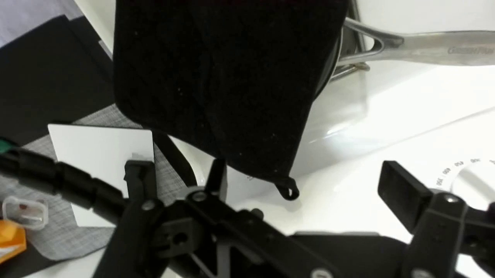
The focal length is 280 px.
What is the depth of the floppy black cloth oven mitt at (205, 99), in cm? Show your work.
Real size ≈ 17.4 cm
Opposite edges: (115, 99), (313, 99)
Size in pixels = 313 - 115 = 198 px
Distance from the camera = focal length × real size / size in pixels = 280 × 17.4 / 198 = 24.6 cm
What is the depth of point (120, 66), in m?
0.241
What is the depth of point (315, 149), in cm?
46.8
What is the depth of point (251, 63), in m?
0.226
